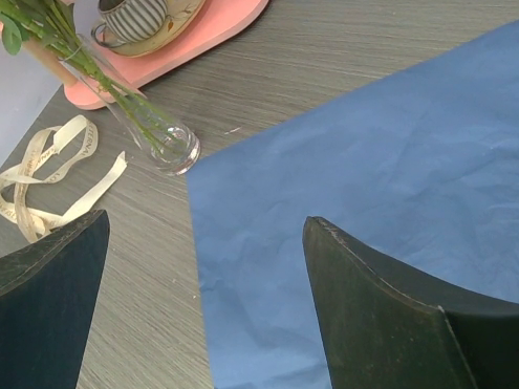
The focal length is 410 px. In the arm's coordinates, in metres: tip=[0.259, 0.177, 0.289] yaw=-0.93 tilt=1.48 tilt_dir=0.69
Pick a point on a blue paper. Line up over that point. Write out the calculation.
Blue paper: at (423, 163)
Going straight down, the gripper lands at: (350, 354)
Gap right in the picture ≈ 0.101 m
Gap up in the picture ≈ 0.165 m
Picture right, in the arm's axes = (cos(yaw), sin(yaw)) = (cos(-0.93), sin(-0.93)) = (0.598, -0.802)
Picture up, in the arm's axes = (-sin(yaw), cos(yaw)) = (0.802, 0.598)
Move = gap right × picture right + gap up × picture up = 0.101 × (0.598, -0.802) + 0.165 × (0.802, 0.598) = (0.193, 0.018) m
Goal = tip + move = (0.259, 0.177) + (0.193, 0.018) = (0.452, 0.195) m
Length of the move = √(0.193² + 0.018²) = 0.194 m
Lined up already (within 0.02 m)? 0.194 ≥ 0.02, so no
